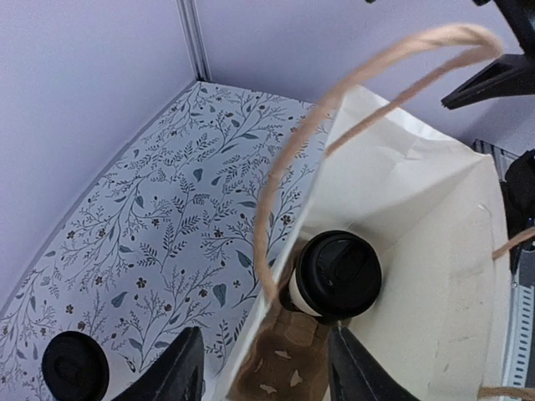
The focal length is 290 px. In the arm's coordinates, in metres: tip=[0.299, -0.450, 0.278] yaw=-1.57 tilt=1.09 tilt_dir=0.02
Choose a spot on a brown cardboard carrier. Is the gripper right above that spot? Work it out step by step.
Brown cardboard carrier: at (277, 375)
Spot straight below the gripper: (277, 367)
Offset right in the image ≈ 0.000 m
Offset up in the image ≈ -0.010 m
Image right, in the arm's axes = (cos(yaw), sin(yaw)) = (cos(-1.57), sin(-1.57)) = (0.001, -1.000)
Image up, in the arm's axes = (-sin(yaw), cos(yaw)) = (1.000, 0.001)
Move = offset right × image right + offset up × image up = 0.000 × (0.001, -1.000) + (-0.010) × (1.000, 0.001) = (-0.010, 0.000) m
New position = tip + move = (0.299, -0.450) + (-0.010, 0.000) = (0.289, -0.450) m
Distance to move = √((-0.010)² + 0.000²) = 0.010 m
Lined up (within 0.02 m)? 0.010 < 0.02, so yes
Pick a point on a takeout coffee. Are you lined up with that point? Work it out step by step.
Takeout coffee: at (335, 276)
Spot straight below the gripper: (277, 367)
Offset right in the image ≈ 0.056 m
Offset up in the image ≈ 0.074 m
Image right, in the arm's axes = (cos(yaw), sin(yaw)) = (cos(-1.57), sin(-1.57)) = (0.001, -1.000)
Image up, in the arm's axes = (-sin(yaw), cos(yaw)) = (1.000, 0.001)
Move = offset right × image right + offset up × image up = 0.056 × (0.001, -1.000) + 0.074 × (1.000, 0.001) = (0.074, -0.056) m
New position = tip + move = (0.299, -0.450) + (0.074, -0.056) = (0.373, -0.506) m
Distance to move = √(0.074² + (-0.056)²) = 0.093 m
Lined up (within 0.02 m)? 0.093 ≥ 0.02, so no
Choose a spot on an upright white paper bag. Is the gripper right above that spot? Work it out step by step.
Upright white paper bag: at (418, 217)
Spot straight below the gripper: (277, 367)
Offset right in the image ≈ 0.132 m
Offset up in the image ≈ 0.107 m
Image right, in the arm's axes = (cos(yaw), sin(yaw)) = (cos(-1.57), sin(-1.57)) = (0.001, -1.000)
Image up, in the arm's axes = (-sin(yaw), cos(yaw)) = (1.000, 0.001)
Move = offset right × image right + offset up × image up = 0.132 × (0.001, -1.000) + 0.107 × (1.000, 0.001) = (0.107, -0.132) m
New position = tip + move = (0.299, -0.450) + (0.107, -0.132) = (0.406, -0.582) m
Distance to move = √(0.107² + (-0.132)²) = 0.170 m
Lined up (within 0.02 m)? 0.170 ≥ 0.02, so no
